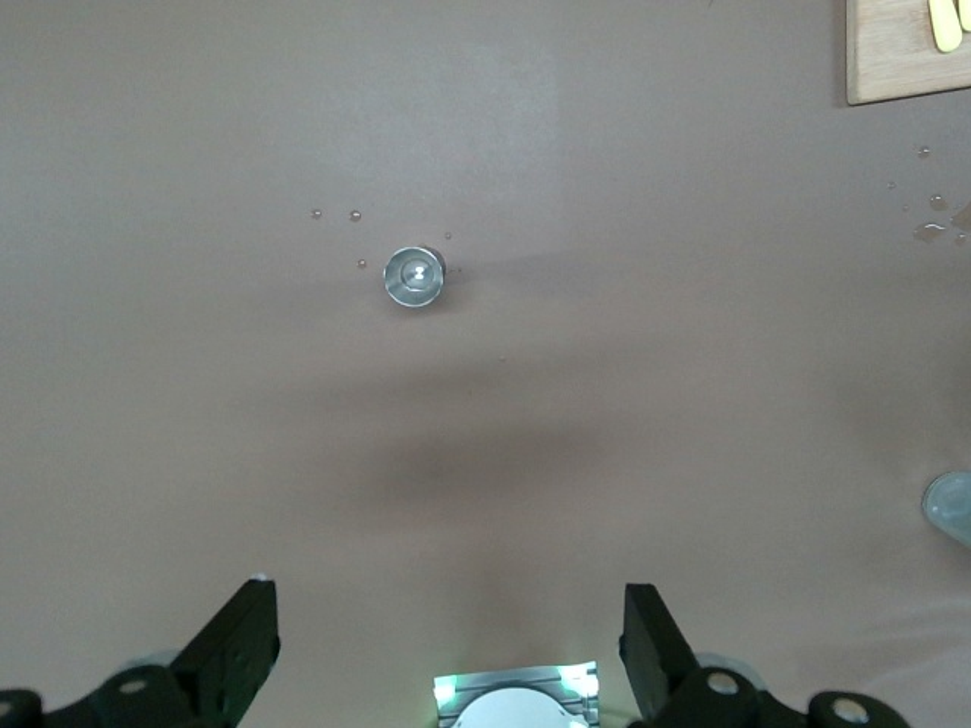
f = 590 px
| lateral correction for the small metal jigger | left: 5.5 centimetres |
| vertical error from the tool axis to the small metal jigger, wrist view | up: 10.8 centimetres |
| forward gap from the gripper tips along the approach axis to the small metal jigger | 32.0 centimetres |
